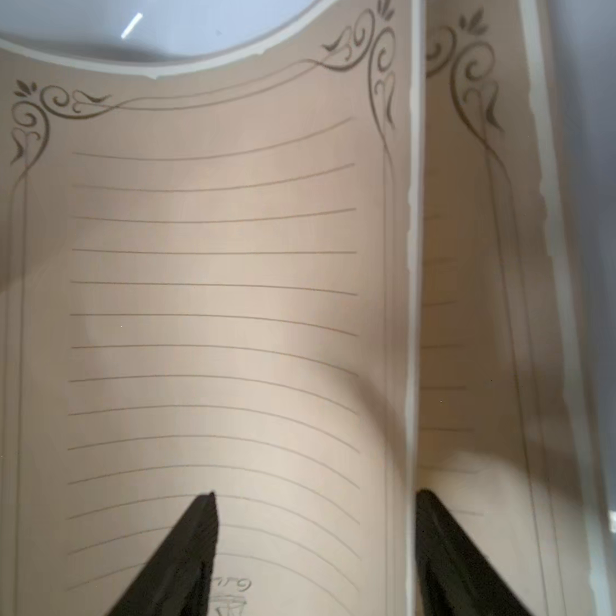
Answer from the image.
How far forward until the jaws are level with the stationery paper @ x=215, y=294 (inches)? 2.7 in
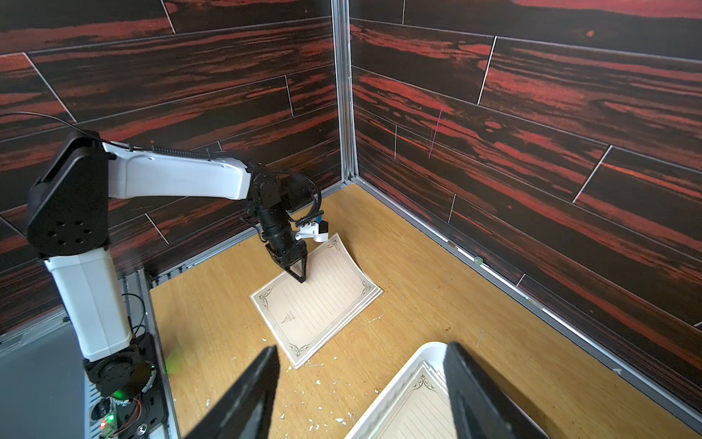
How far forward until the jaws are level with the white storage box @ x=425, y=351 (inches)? 9.9 in
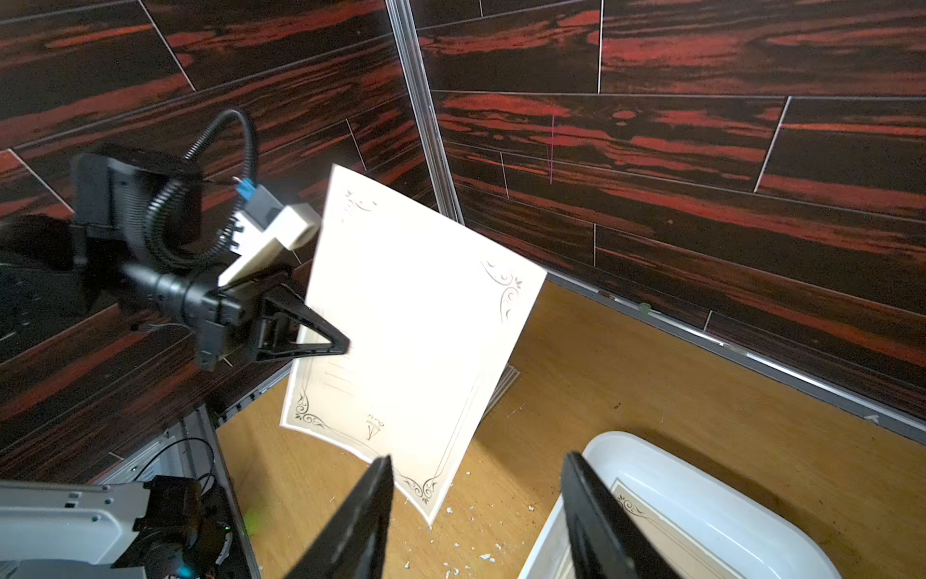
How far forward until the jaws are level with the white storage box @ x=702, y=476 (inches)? 7.3 in
